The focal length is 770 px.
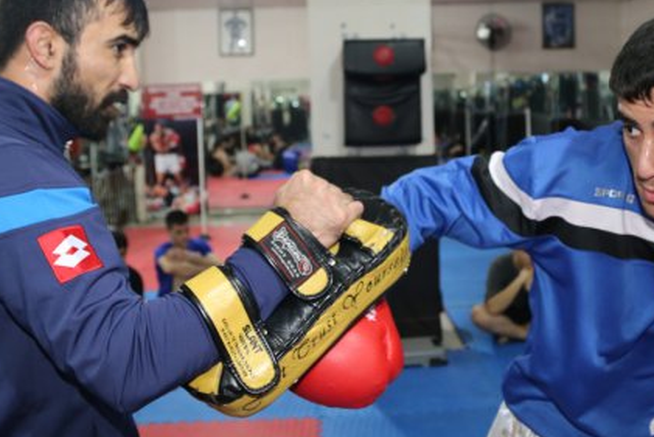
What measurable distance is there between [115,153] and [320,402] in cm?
932

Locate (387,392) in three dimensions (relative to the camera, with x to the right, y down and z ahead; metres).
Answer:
(0.34, 0.96, 4.23)

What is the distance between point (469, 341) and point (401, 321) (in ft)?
2.17

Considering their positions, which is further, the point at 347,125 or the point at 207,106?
the point at 207,106

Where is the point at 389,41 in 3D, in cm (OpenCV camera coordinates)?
(37, -105, 448)

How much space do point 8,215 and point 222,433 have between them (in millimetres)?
2843

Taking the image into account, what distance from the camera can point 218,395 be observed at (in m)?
1.20

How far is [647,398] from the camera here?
1678 millimetres

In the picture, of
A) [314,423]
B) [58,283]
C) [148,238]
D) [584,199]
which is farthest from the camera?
[148,238]

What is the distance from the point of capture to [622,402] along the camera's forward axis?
1.69 m

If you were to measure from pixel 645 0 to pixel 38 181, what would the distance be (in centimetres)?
1382

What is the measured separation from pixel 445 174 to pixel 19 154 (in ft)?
3.17

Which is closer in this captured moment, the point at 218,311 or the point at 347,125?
the point at 218,311

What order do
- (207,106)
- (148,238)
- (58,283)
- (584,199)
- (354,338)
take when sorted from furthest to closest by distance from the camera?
(207,106) → (148,238) → (584,199) → (354,338) → (58,283)

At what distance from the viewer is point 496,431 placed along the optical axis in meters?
1.89

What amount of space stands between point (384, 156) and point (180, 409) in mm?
1810

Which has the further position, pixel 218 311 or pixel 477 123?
pixel 477 123

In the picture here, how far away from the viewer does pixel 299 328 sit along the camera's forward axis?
4.06 feet

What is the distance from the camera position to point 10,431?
1.27 metres

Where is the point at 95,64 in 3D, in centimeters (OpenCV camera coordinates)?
(-40, -26, 133)

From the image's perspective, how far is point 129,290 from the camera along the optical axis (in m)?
1.18

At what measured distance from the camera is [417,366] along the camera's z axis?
180 inches

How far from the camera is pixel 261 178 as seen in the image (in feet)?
45.3
